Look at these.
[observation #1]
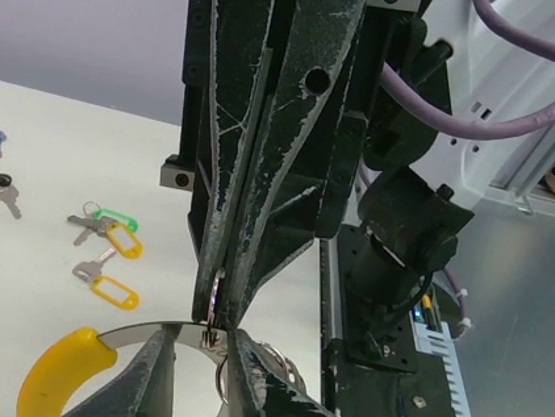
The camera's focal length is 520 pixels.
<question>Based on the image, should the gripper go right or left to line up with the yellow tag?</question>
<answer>left</answer>
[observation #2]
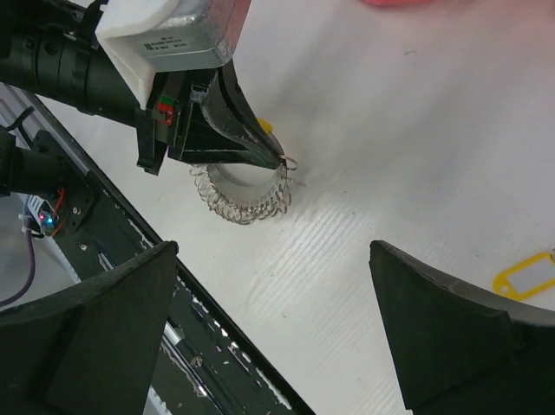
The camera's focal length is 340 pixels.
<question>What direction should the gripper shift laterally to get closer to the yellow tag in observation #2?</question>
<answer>right</answer>
